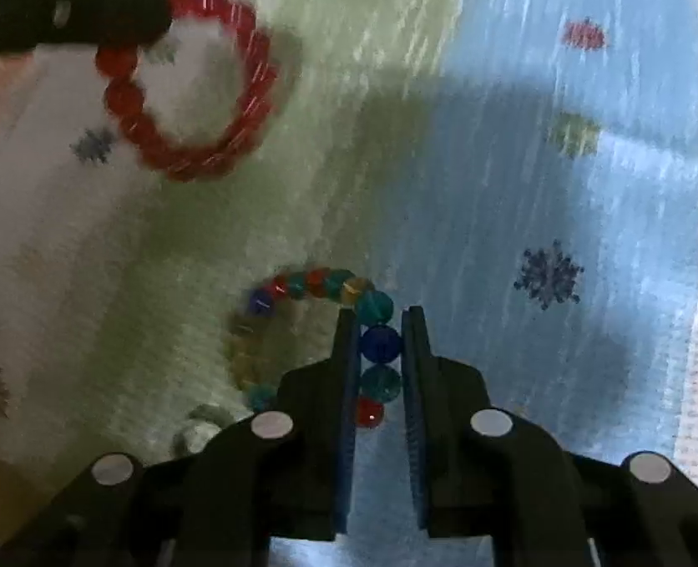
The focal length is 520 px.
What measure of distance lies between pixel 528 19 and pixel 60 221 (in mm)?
222

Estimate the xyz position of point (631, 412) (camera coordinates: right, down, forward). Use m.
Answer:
(0.090, 0.045, 0.145)

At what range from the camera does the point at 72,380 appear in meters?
0.172

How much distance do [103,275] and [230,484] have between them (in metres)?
0.138

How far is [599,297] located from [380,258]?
0.076 meters

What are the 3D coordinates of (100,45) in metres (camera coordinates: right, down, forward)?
(-0.066, -0.058, 0.111)

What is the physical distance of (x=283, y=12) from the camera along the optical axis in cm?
21.2

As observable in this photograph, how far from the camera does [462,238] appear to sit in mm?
171

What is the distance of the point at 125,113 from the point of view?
0.128m

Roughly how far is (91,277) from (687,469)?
224mm

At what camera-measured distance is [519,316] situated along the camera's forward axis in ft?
0.527

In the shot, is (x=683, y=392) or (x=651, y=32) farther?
(x=651, y=32)

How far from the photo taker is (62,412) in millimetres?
169

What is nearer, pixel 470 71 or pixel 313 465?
pixel 313 465

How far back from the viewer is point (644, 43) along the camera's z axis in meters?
0.184

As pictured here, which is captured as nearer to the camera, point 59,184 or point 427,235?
point 427,235

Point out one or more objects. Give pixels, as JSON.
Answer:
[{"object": "multicoloured bead bracelet", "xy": [317, 287]}, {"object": "silver ring", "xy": [199, 427]}]

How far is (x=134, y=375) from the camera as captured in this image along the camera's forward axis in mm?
171
